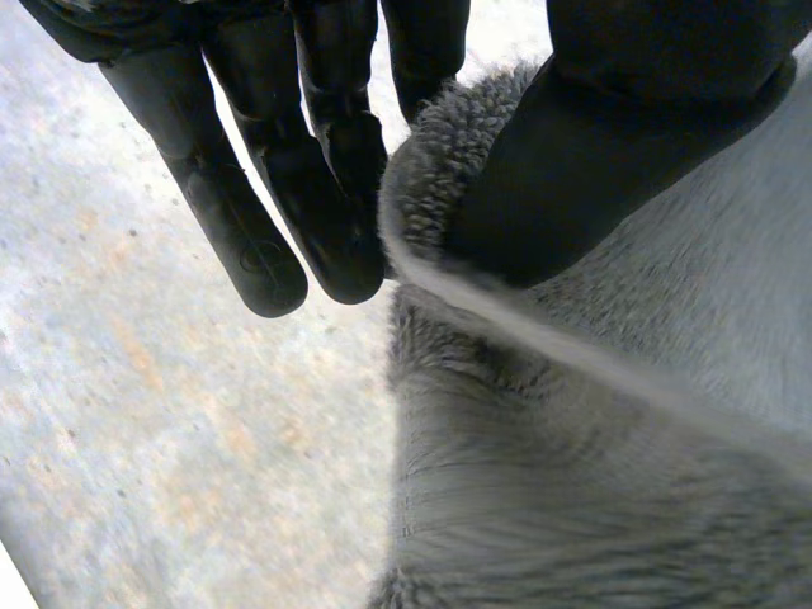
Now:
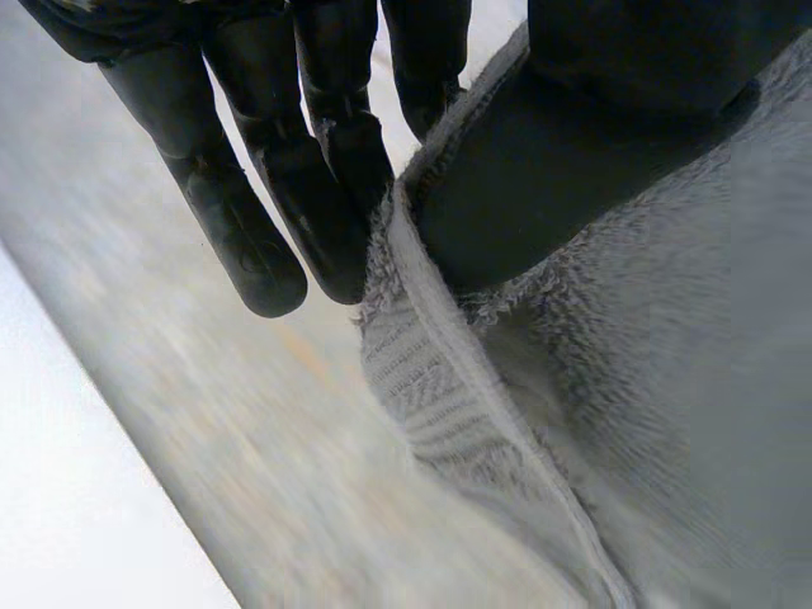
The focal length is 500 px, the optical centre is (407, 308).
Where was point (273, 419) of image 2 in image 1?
[87, 402]
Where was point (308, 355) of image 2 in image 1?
[136, 350]
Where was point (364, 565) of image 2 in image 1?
[151, 542]
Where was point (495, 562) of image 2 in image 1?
[264, 549]
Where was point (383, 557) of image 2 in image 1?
[170, 537]
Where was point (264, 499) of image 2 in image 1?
[63, 474]
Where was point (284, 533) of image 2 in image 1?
[78, 508]
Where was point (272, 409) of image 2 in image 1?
[88, 392]
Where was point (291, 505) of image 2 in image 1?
[89, 483]
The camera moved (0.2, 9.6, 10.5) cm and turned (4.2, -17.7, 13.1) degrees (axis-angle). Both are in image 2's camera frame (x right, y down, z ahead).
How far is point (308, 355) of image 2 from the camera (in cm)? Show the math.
Same point in image 1: (136, 350)
Lens distortion: small
Without the rotation = (136, 350) rotated by (-4.2, 17.7, -13.1) degrees = (327, 419)
Parallax in y = 419 - 355 = 64 px
Pixels from centre = 419 - 308 = 111 px
Depth = (focal length * move down - pixels from centre * move ahead) / parallax = (500 * 9.6 - 111 * 10.5) / 64 = (4800 - 1165.5) / 64 = 3634.5 / 64 = 56.8 cm
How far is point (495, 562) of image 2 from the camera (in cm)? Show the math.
Same point in image 1: (264, 549)
Lens distortion: small
Without the rotation = (264, 549) rotated by (-4.2, 17.7, -13.1) degrees = (481, 599)
Parallax in y = 599 - 562 = 37 px
Pixels from centre = 599 - 308 = 291 px
Depth = (focal length * move down - pixels from centre * move ahead) / parallax = (500 * 9.6 - 291 * 10.5) / 37 = (4800 - 3055.5) / 37 = 1744.5 / 37 = 47.1 cm
